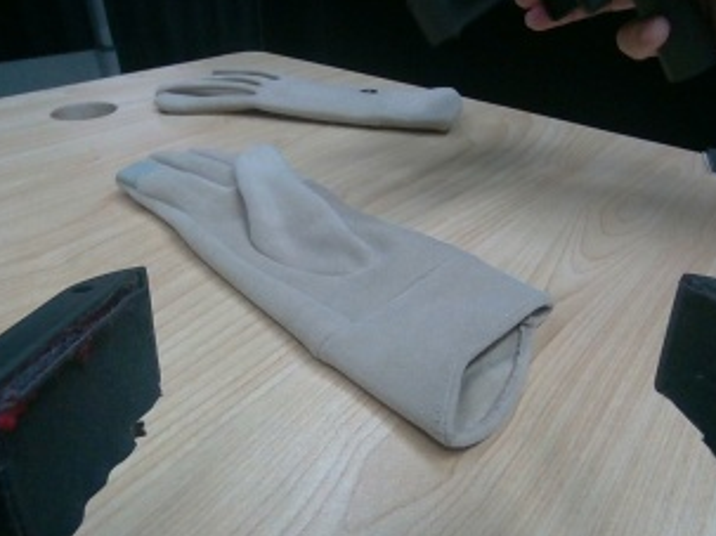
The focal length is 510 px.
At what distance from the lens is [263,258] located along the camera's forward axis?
241mm

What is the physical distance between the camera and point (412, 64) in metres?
0.544

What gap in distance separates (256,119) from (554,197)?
0.771 feet

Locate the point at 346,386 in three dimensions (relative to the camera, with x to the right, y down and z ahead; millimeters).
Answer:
(-4, 41, 176)

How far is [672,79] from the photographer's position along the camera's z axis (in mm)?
269

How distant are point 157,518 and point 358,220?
0.553 feet

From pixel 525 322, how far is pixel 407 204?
10.9 centimetres

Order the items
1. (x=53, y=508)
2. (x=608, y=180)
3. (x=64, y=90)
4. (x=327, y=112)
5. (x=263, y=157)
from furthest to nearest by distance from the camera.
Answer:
(x=64, y=90) → (x=327, y=112) → (x=608, y=180) → (x=263, y=157) → (x=53, y=508)

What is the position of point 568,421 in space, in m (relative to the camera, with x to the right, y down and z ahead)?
(0.068, 0.050, 0.165)

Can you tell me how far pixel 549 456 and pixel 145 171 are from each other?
9.57 inches

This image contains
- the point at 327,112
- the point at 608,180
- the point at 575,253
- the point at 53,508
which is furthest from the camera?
the point at 327,112

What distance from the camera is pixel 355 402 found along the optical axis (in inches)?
6.68

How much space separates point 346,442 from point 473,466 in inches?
1.52

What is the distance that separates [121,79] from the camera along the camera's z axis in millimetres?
507

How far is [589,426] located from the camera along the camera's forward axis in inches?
6.41

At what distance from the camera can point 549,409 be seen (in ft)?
0.554

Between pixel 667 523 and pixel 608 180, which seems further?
pixel 608 180

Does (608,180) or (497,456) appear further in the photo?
(608,180)

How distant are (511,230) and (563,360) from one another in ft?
0.318

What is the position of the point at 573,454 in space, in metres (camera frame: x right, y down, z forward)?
(0.065, 0.057, 0.154)

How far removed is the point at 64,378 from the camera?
6.7 cm

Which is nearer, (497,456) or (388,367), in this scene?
(497,456)

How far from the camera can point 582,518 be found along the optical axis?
0.137 meters
